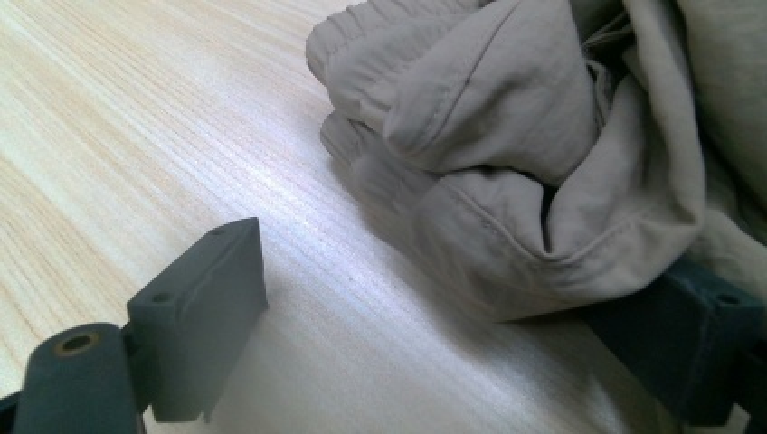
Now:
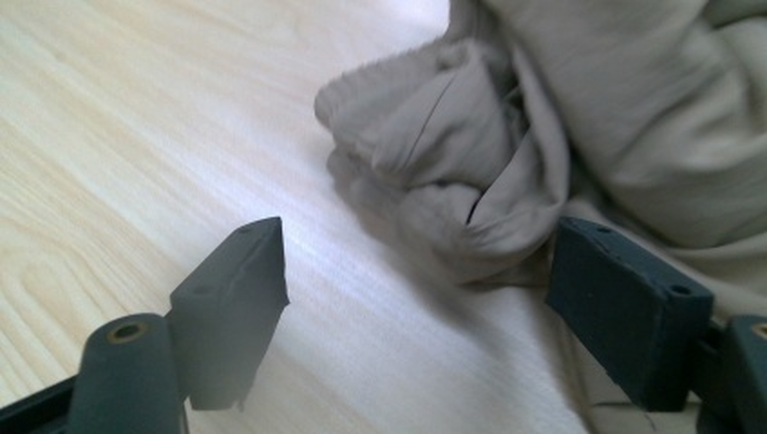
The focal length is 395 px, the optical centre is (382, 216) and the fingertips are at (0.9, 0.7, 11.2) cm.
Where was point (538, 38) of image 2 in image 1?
out of view
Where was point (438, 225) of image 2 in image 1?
[487, 239]
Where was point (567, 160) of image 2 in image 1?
[700, 148]
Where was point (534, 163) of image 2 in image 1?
[640, 148]
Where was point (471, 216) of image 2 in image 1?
[548, 234]
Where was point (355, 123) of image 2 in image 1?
[361, 74]
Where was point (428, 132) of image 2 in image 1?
[475, 86]
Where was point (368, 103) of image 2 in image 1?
[380, 46]
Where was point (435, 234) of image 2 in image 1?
[480, 252]
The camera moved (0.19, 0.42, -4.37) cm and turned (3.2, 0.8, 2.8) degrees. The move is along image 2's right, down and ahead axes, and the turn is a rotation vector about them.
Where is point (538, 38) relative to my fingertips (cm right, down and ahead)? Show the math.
In image 1: out of view, so can't triangulate
Depth ≈ 12.3 cm
Right of the camera = (x - centre x) · depth / focal length = (538 - 382) · 12.3 / 395 = 4.9 cm
Down from the camera = (y - centre y) · depth / focal length = (38 - 216) · 12.3 / 395 = -5.5 cm
Offset = (right, down, depth) - fingertips = (4.9, -5.5, 12.3) - (0.9, 0.7, 11.2) = (4.0, -6.2, 1.1) cm
Would the fingertips close on that exact spot? no
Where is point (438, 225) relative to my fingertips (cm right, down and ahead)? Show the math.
In image 1: (487, 239)
Lens distortion: small
Corrected for the turn = (487, 239) rotated by (-3.2, -0.8, -2.8) degrees = (483, 256)
Disparity in x = 483 - 438 = 45 px
Pixels from centre = 483 - 382 = 101 px
Depth = (focal length · move right - pixels from centre · move ahead) / disparity = (395 · 0.19 - 101 · (-4.37)) / 45 = (75.05 - (-441.37)) / 45 = 516.42 / 45 = 11.5 cm
Right of the camera = (x - centre x) · depth / focal length = (438 - 382) · 11.5 / 395 = 1.6 cm
Down from the camera = (y - centre y) · depth / focal length = (225 - 216) · 11.5 / 395 = 0.3 cm
Offset = (right, down, depth) - fingertips = (1.6, 0.3, 11.5) - (0.9, 0.7, 11.2) = (0.7, -0.4, 0.3) cm
Would the fingertips close on that exact spot? yes
